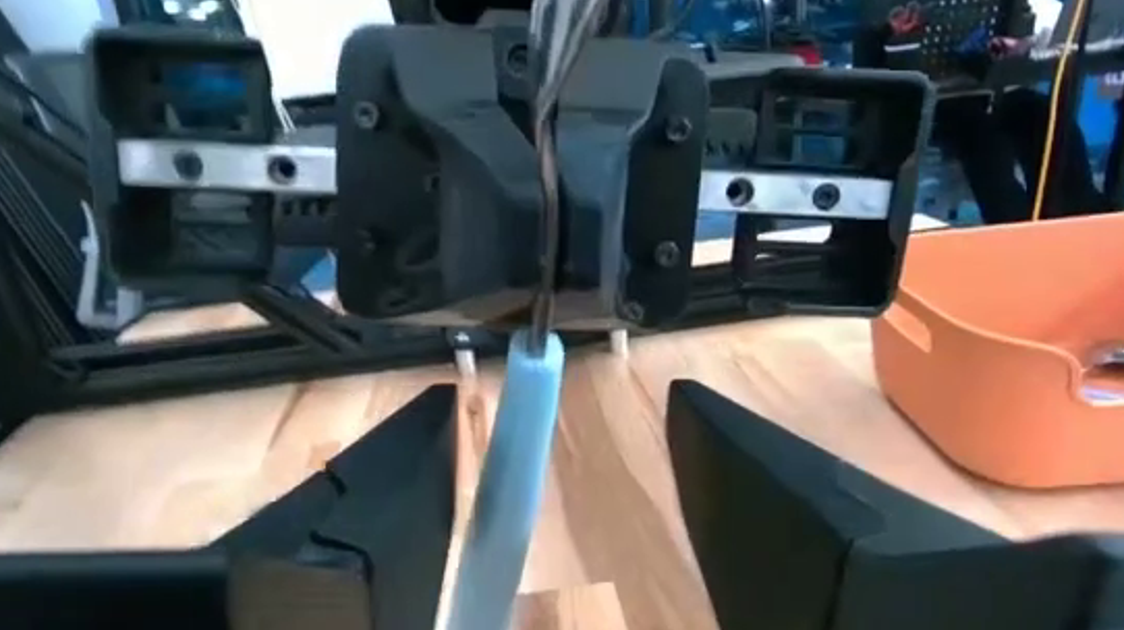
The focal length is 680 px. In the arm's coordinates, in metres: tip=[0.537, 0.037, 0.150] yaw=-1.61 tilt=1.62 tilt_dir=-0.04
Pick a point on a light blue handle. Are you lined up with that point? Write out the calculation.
Light blue handle: at (511, 465)
Spot straight below the gripper: (568, 410)
Error right in the image ≈ -0.009 m
Error up in the image ≈ -0.015 m
Image right, in the arm's axes = (cos(yaw), sin(yaw)) = (cos(-1.61), sin(-1.61)) = (-0.039, -0.999)
Image up, in the arm's axes = (-sin(yaw), cos(yaw)) = (0.999, -0.039)
Move = error right × image right + error up × image up = -0.009 × (-0.039, -0.999) + (-0.015) × (0.999, -0.039) = (-0.015, 0.010) m
Target = tip + move = (0.537, 0.037) + (-0.015, 0.010) = (0.522, 0.047) m
Distance to move = √((-0.015)² + 0.010²) = 0.018 m
Lined up (within 0.02 m)? 0.018 < 0.02, so yes
